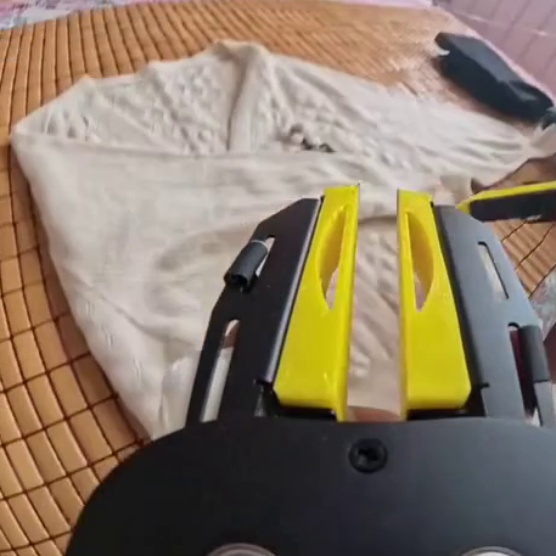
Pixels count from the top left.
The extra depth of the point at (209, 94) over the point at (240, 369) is 349 millimetres.
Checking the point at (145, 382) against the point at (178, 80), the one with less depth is the point at (145, 382).
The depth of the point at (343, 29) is 604 millimetres.
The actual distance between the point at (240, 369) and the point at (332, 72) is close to 556 millimetres.
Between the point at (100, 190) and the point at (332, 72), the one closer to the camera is the point at (100, 190).
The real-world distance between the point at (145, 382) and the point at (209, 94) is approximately 358 millimetres.
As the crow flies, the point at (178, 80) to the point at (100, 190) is 209 millimetres.
